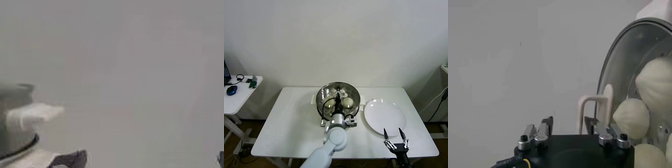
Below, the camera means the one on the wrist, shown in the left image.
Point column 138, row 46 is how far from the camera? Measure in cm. about 71.7 centimetres
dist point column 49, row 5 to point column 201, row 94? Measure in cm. about 36.2 centimetres
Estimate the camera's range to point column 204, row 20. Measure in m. about 0.692 metres
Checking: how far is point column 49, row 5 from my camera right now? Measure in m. about 0.739 metres
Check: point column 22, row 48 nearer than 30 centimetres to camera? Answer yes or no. no
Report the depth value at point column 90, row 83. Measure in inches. about 29.1 inches
